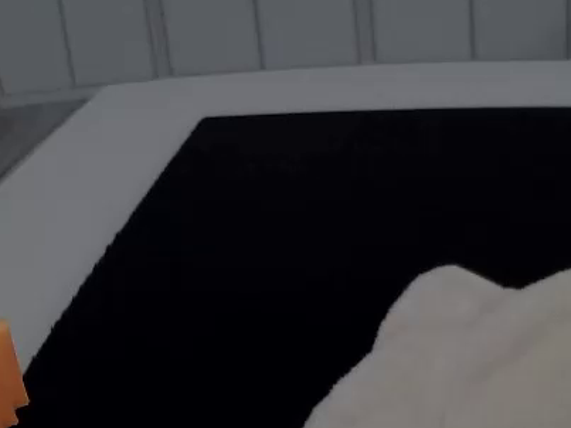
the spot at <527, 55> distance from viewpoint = 343 cm
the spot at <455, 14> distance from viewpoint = 340 cm
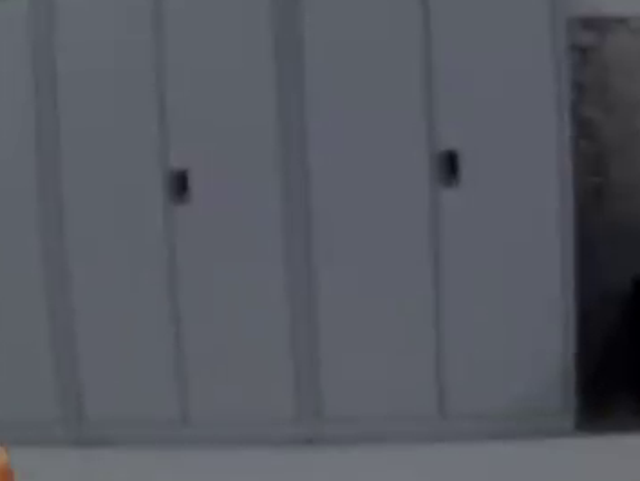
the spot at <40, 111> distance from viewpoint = 380 cm
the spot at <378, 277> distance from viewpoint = 361 cm
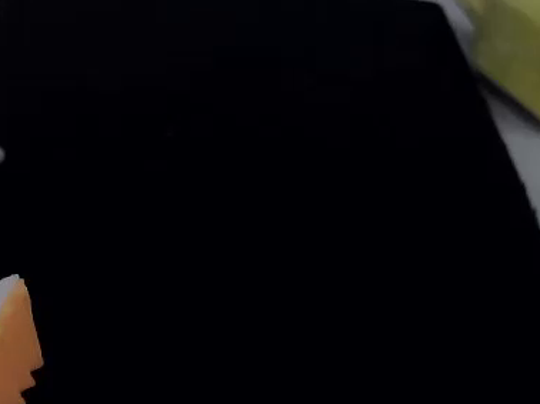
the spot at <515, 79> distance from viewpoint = 66 cm
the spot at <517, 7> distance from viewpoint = 64 cm
